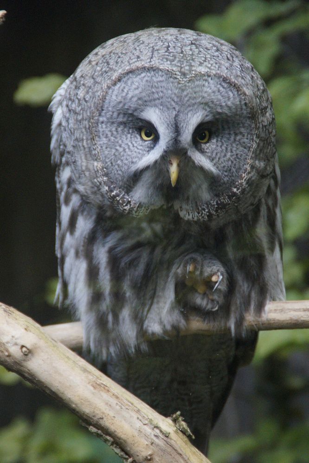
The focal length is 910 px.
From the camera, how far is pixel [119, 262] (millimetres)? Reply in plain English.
The depth is 1007 millimeters.
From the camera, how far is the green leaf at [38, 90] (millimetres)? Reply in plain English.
The depth is 1103 millimeters.
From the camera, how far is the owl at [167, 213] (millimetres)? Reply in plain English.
The depth is 966 millimeters.
